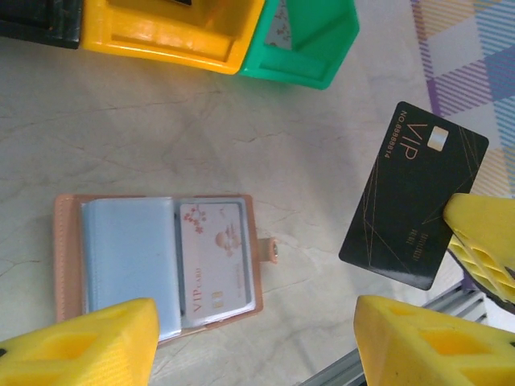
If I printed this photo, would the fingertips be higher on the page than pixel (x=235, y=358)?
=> Yes.
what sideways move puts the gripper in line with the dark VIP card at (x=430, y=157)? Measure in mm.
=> Right 89 millimetres.
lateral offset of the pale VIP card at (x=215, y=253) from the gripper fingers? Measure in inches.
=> Left 1.2 inches.
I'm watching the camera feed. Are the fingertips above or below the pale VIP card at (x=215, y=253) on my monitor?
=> Below.
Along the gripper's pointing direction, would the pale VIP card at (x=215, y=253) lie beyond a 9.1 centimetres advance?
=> Yes.
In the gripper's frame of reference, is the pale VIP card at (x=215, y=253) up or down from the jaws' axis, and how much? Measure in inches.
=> Down 3.1 inches.
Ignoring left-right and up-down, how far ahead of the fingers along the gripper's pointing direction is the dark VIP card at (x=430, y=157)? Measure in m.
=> Around 0.082 metres.
